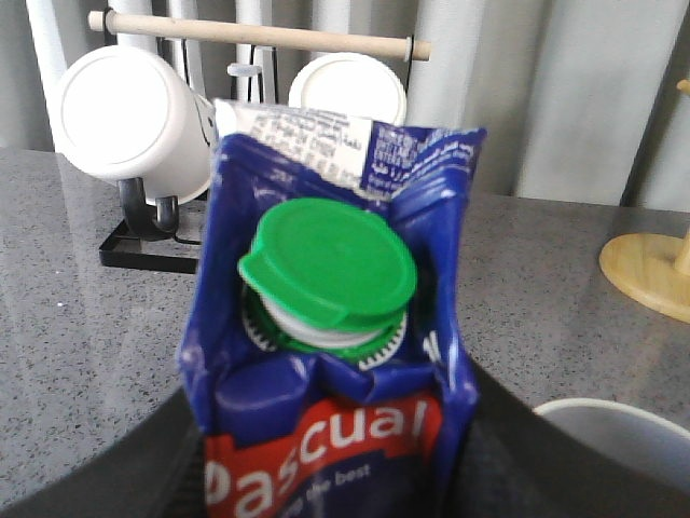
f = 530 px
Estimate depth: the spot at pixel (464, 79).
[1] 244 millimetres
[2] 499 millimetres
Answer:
2
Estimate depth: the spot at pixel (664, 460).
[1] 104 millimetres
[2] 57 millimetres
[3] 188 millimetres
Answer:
3
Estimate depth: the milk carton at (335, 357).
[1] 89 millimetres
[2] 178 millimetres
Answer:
1
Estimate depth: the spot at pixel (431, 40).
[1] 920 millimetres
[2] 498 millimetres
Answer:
2
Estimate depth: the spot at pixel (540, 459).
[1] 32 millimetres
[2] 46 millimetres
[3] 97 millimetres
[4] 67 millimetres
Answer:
4
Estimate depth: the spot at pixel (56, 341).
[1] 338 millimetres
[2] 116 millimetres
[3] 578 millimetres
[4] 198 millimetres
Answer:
1
